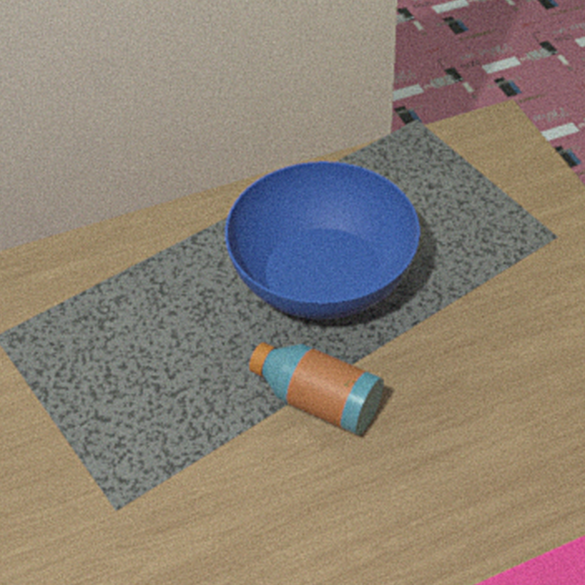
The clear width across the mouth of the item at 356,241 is 188 millimetres.
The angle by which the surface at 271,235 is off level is 46°.
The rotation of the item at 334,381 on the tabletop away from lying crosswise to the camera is 30°.
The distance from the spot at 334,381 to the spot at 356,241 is 221 millimetres.
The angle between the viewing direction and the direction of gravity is 40°.
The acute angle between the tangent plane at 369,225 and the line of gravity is 42°.
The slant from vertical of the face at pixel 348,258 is 90°.
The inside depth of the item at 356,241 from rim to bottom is 64 millimetres.
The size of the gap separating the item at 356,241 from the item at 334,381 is 32 millimetres.
